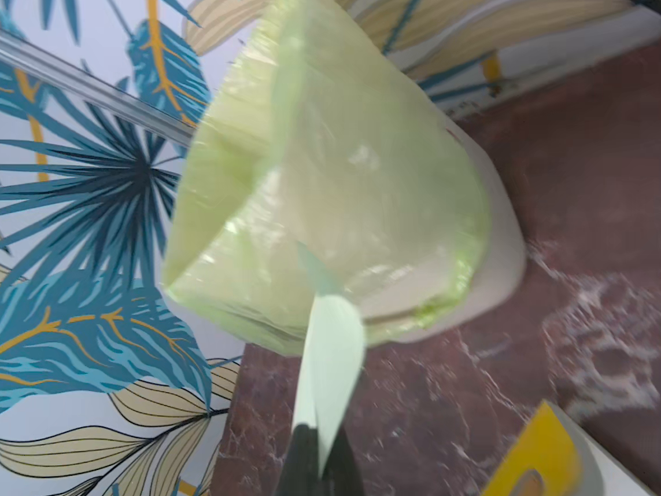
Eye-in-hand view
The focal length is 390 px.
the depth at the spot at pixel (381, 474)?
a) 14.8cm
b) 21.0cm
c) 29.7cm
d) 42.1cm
d) 42.1cm
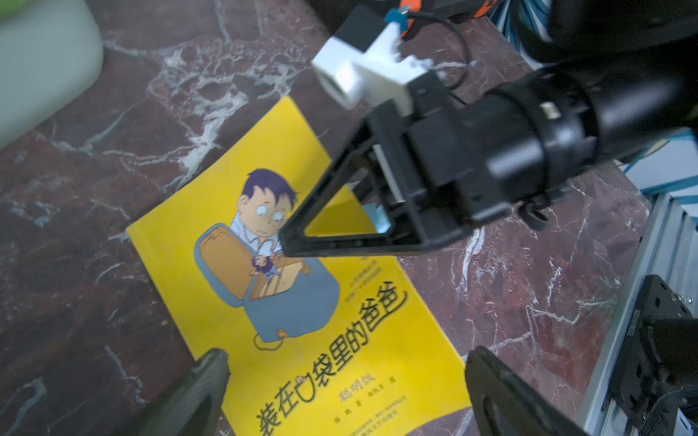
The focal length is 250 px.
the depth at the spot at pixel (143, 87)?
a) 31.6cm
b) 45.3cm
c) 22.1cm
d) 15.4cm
c) 22.1cm
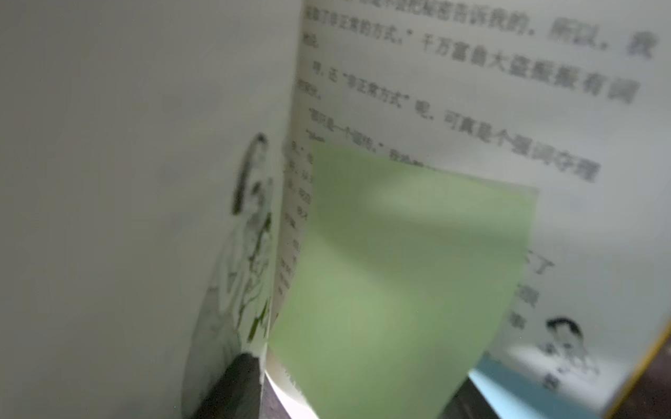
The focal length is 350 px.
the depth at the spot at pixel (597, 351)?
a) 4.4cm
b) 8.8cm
b) 8.8cm
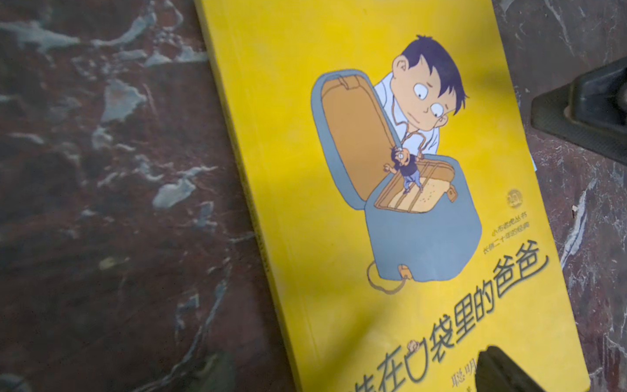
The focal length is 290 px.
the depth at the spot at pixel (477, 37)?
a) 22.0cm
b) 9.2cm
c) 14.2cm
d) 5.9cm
c) 14.2cm
